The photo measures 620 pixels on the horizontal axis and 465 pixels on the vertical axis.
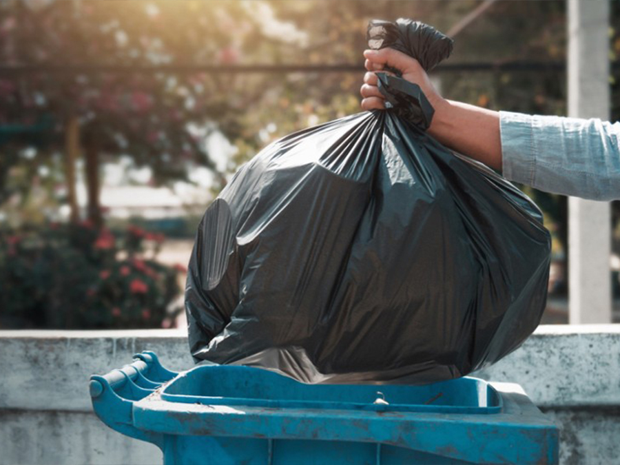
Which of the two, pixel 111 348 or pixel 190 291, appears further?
pixel 111 348

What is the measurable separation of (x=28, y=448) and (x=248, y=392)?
993 mm

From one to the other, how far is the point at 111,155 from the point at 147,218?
1.87 metres

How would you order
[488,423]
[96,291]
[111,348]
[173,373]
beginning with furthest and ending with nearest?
[96,291]
[111,348]
[173,373]
[488,423]

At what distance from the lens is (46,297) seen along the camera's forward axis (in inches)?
266

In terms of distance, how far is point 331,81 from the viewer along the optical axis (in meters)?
11.5

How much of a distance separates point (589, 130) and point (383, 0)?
8653 mm

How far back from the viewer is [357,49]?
10253 mm

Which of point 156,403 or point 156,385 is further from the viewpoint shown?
point 156,385

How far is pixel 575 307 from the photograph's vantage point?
5023 mm

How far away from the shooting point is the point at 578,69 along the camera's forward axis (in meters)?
5.19

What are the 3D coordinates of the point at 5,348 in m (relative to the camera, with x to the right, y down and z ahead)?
(-1.02, 0.39, 2.81)

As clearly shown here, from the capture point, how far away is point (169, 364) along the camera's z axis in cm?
282

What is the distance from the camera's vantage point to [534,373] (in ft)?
9.28

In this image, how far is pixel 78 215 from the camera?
8996mm

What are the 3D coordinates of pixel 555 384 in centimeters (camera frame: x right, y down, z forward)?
(81, 50, 283)

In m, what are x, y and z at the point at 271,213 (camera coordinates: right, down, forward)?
(-0.08, -0.04, 1.83)

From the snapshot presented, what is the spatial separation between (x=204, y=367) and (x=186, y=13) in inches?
250

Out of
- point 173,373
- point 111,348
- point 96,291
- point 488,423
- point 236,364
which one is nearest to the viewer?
point 488,423

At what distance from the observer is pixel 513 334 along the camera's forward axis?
2054mm

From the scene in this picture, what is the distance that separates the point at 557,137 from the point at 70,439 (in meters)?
1.82

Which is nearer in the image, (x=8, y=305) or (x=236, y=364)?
(x=236, y=364)

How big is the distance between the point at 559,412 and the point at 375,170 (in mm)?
1378
